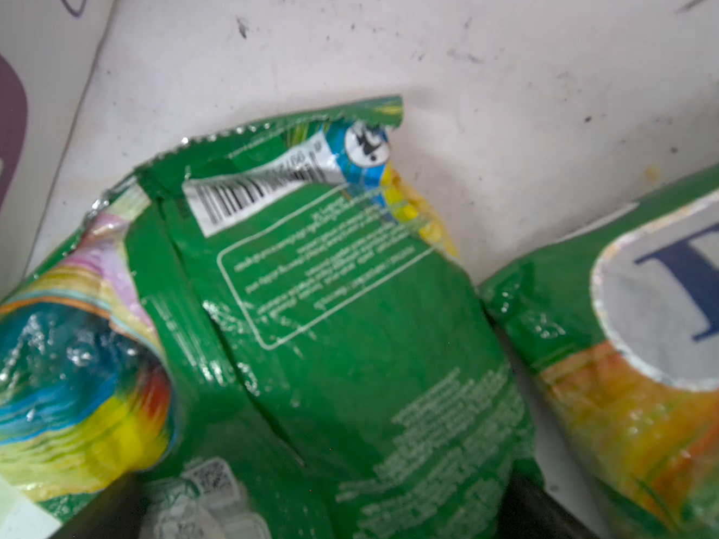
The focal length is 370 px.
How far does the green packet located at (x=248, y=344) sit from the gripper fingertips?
4.8 centimeters.
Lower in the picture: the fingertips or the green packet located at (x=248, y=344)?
The fingertips.
